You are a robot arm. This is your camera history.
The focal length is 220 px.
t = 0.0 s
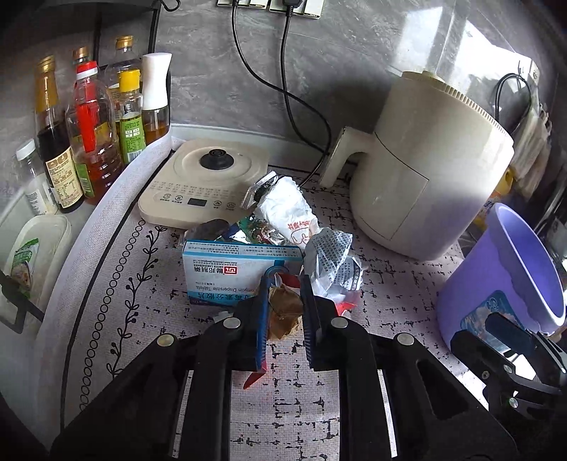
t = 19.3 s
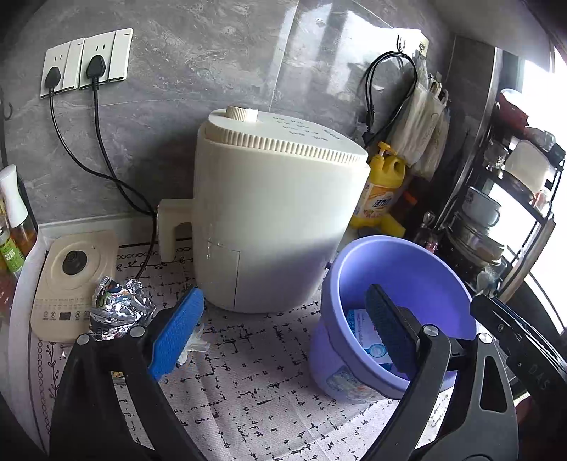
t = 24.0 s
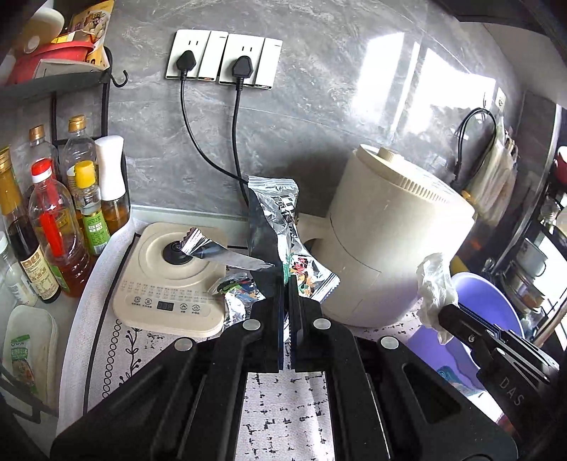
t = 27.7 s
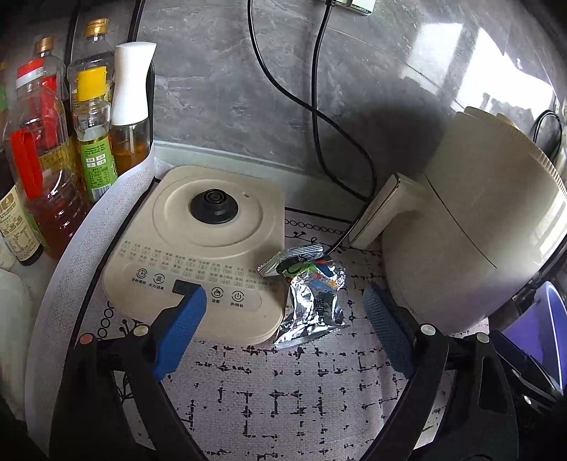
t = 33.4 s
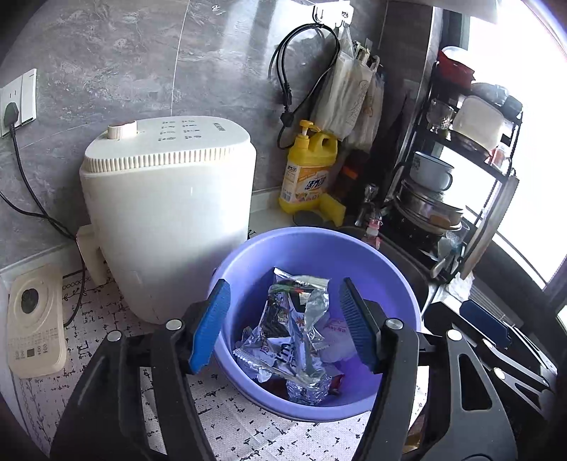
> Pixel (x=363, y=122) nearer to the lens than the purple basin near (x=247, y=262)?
no
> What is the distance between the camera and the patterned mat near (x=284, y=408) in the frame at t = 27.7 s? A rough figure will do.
137 mm
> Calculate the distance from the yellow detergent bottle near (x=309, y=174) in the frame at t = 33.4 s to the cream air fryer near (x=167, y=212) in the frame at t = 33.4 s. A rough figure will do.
400 mm
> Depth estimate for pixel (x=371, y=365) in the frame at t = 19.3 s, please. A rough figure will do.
123 mm
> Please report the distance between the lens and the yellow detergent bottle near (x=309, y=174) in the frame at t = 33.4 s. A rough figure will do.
517 mm
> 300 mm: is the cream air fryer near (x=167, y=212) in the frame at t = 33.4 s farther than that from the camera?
no
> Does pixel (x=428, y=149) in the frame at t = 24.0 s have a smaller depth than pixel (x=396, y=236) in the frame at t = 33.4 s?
yes
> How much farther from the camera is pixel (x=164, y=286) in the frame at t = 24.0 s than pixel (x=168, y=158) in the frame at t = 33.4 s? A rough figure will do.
133 mm
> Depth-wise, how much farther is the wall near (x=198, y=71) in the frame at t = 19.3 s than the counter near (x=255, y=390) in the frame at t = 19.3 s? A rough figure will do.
43 mm
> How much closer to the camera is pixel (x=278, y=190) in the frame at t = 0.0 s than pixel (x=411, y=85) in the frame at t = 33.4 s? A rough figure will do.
240 mm
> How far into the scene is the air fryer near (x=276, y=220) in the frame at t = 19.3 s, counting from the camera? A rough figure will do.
210 mm
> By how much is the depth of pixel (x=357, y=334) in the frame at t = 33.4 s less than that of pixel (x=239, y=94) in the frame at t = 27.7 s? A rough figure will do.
161 mm
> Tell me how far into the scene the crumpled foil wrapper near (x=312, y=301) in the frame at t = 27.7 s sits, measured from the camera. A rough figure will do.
186 mm
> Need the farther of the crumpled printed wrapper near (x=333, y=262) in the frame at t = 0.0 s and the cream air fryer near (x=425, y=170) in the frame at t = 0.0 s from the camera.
the cream air fryer
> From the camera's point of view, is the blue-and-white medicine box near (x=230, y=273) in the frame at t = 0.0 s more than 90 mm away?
yes
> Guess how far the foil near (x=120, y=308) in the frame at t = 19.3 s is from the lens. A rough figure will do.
207 mm
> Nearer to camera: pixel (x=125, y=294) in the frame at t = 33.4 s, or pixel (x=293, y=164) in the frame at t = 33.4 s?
pixel (x=125, y=294) in the frame at t = 33.4 s
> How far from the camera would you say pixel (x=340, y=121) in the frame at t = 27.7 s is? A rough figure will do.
266 mm
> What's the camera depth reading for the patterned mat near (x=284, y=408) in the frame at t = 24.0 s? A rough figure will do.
204 mm
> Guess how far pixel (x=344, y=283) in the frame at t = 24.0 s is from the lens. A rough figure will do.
290 mm
